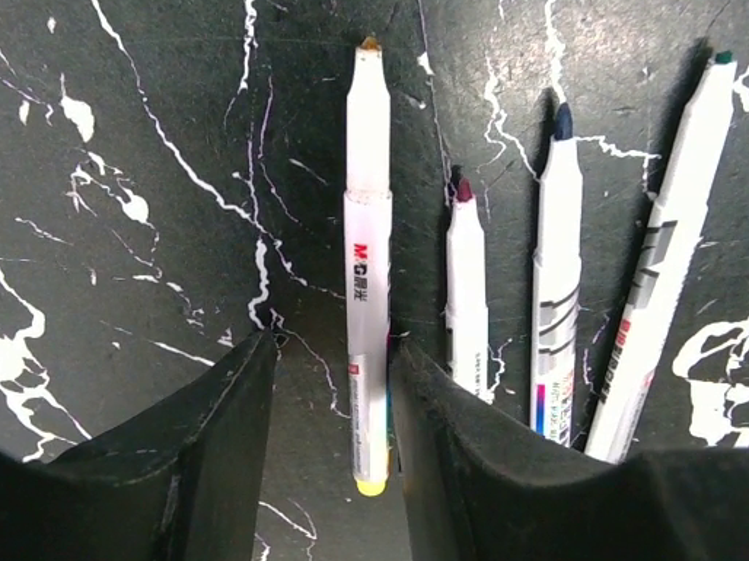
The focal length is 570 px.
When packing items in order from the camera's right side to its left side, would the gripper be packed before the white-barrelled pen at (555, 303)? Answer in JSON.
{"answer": "no"}

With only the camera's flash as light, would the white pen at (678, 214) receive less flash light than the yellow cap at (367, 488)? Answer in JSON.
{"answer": "no"}

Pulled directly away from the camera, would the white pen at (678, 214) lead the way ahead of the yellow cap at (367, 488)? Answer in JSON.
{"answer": "no"}

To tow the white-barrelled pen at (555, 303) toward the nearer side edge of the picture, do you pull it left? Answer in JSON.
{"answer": "no"}

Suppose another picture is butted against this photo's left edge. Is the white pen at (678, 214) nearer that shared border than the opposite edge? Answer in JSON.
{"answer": "no"}

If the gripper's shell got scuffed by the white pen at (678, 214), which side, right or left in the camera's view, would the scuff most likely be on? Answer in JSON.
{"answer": "right"}

